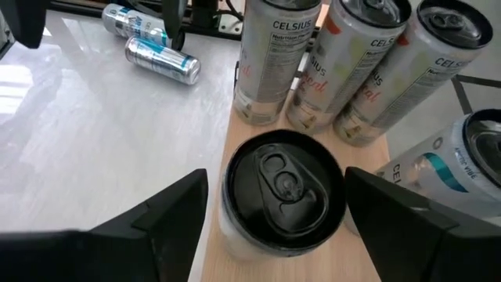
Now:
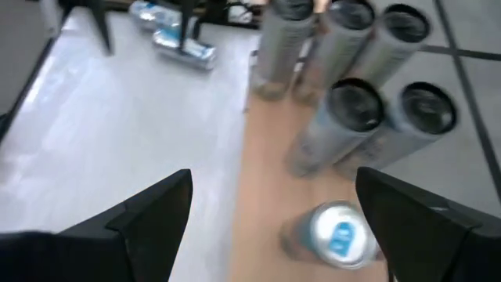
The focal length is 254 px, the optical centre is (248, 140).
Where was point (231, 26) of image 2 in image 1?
[220, 37]
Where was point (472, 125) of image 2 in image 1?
hidden
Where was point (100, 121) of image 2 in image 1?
[54, 142]
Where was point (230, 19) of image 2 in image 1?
[220, 30]
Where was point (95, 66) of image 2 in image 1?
[57, 77]
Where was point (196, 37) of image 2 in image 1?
[180, 49]
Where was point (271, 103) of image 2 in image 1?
[258, 128]
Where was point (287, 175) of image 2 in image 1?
hidden
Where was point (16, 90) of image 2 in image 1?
out of view
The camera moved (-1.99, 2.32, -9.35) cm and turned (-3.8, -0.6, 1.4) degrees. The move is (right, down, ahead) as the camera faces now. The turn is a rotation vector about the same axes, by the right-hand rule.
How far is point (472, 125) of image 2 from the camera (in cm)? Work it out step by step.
Match in image 1: hidden, so can't triangulate
Estimated depth ≈ 60.2 cm
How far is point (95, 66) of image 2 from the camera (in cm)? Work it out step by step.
Match in image 1: (57, 77)
Lens distortion: small
Without the rotation = (57, 77) rotated by (3.8, 0.6, -1.4) degrees = (56, 64)
Parallax in x = 56 - 95 = -39 px
Pixels from centre = 56 - 248 = -192 px
Depth = (focal length × move right - pixels from centre × move ahead) / parallax = (254 × (-1.99) - (-192) × (-9.35)) / (-39) = (-505.46 - 1795.2) / (-39) = -2300.66 / (-39) = 59.0 cm
